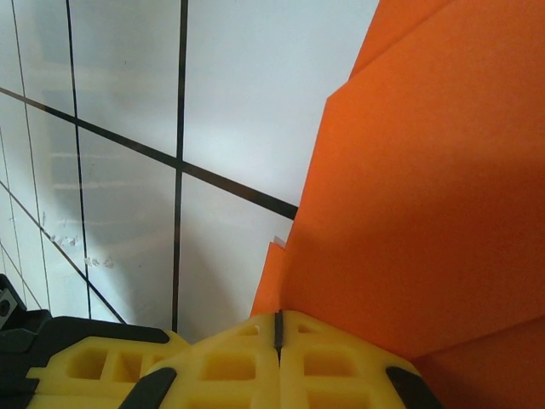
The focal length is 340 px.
1. Estimate how far from the lens the sheet at (426, 187) is. Report lengths in inches. Format: JSON
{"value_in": 2.3}
2. Checking: how far is the sheet at (426, 187) from the spot at (233, 189), in inches? Format: JSON
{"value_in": 2.3}
3. As seen in the photo, which lies farther from the camera: the spot at (174, 303) or the spot at (525, 20)? Format: JSON
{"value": "spot at (174, 303)"}
4. How far is the spot at (277, 392) from me, looking through this camera, in inches? Format: JSON
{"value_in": 2.3}
5. Please compute the straight-line distance between the spot at (525, 20) and the spot at (412, 212). Report lengths in inches. Format: JSON
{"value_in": 1.3}
6. whats closer to the camera the spot at (233, 189) or the spot at (79, 295)
Format: JSON
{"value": "spot at (233, 189)"}
7. the spot at (60, 148) further than 15 in from cam
Format: JSON
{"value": false}
8. distance camera the spot at (412, 212)
Report lengths in inches. Format: JSON
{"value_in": 2.4}
